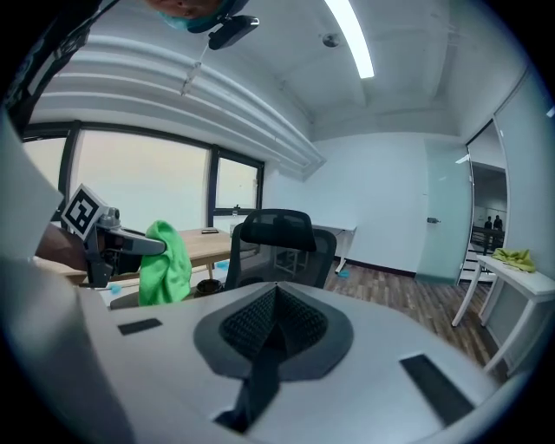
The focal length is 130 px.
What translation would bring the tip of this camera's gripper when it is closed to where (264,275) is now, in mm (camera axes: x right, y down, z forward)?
(-56, 204, 451)

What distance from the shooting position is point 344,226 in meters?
2.00

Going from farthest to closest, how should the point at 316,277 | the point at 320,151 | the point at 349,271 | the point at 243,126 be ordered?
the point at 320,151
the point at 349,271
the point at 243,126
the point at 316,277

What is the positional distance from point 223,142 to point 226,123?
0.26 metres

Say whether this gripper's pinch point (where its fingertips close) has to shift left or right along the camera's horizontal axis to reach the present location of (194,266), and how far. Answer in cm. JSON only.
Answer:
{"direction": "left", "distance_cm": 44.3}

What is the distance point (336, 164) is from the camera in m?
2.43

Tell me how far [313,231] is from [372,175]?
227.6cm

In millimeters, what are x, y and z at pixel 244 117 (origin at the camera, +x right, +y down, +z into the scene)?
(-371, -1134, 1233)

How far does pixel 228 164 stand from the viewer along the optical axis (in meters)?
1.73

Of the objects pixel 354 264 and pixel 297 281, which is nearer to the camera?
pixel 297 281

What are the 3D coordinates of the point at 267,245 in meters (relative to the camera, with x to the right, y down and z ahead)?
(-0.050, 0.131, 0.610)

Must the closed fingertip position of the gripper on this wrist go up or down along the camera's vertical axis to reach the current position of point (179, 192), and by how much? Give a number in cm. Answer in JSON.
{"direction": "up", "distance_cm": 34.9}

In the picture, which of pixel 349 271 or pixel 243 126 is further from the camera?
pixel 349 271

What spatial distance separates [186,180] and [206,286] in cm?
120.5

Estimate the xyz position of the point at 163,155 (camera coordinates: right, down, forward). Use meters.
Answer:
(-1.274, -0.697, 1.093)

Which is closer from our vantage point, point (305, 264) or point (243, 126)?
point (305, 264)

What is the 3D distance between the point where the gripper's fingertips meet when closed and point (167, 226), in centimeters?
23.9

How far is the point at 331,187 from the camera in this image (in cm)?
251.5

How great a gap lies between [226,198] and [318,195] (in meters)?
1.85

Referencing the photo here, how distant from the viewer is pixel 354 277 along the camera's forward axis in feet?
5.93

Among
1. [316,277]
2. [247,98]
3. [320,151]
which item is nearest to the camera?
[316,277]

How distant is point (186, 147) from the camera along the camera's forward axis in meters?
1.27

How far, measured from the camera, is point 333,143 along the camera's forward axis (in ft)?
8.01

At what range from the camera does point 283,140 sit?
1814 mm

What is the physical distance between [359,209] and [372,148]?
1191mm

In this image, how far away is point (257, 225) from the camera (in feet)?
2.07

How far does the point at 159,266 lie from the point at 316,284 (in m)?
0.52
